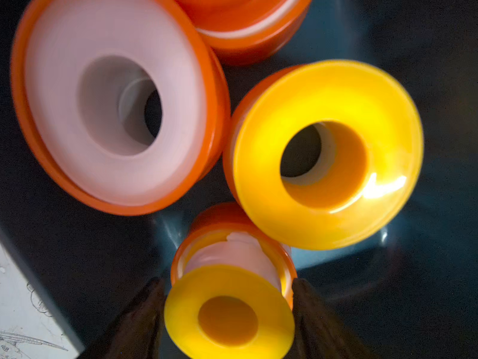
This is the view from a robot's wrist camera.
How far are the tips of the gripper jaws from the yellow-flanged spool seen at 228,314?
9 mm.
